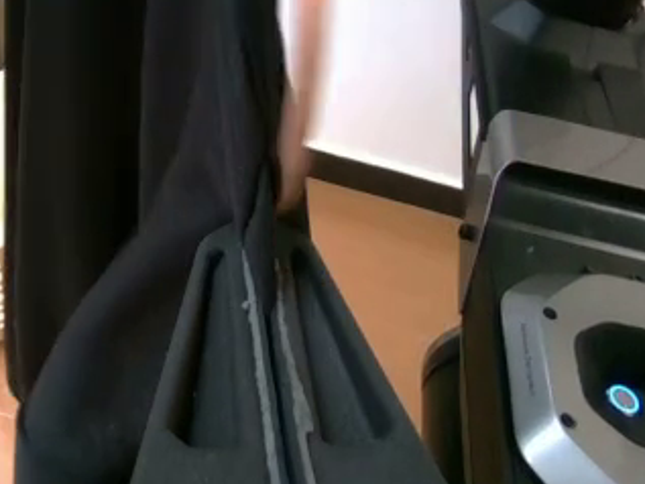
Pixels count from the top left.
Which sits closer to the camera, point [613, 131] or point [584, 283], in this frame? Point [584, 283].
Point [426, 171] or point [637, 45]: which one is nearer the camera? Point [637, 45].
Depth check: which is nearer the camera, point [509, 72] or point [363, 182]? Point [509, 72].
What distance is point [407, 251] from the camera at? A rough figure will do. Roughly 1621 mm.
Next, the distance between point [509, 72] and point [426, 171]. A rough figure will do. Roughly 1151 mm.
What is the direct line distance between point [613, 131] and point [363, 182]? A rough figure will do. Roughly 1202 mm.
